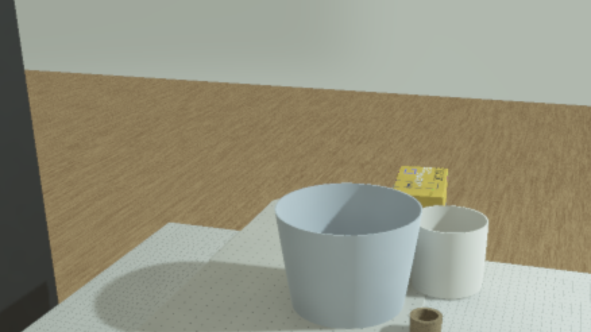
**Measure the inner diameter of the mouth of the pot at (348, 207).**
approximately 15.0 cm

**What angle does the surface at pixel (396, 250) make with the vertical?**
approximately 8°

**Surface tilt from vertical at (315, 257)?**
approximately 8°

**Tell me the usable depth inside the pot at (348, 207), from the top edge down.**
approximately 10.3 cm

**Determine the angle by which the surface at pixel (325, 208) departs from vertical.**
approximately 8°

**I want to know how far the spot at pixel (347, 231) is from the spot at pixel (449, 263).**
approximately 12.6 cm

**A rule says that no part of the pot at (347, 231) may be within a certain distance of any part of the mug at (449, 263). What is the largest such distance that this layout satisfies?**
approximately 0.8 cm

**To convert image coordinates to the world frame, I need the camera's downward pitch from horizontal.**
approximately 18°

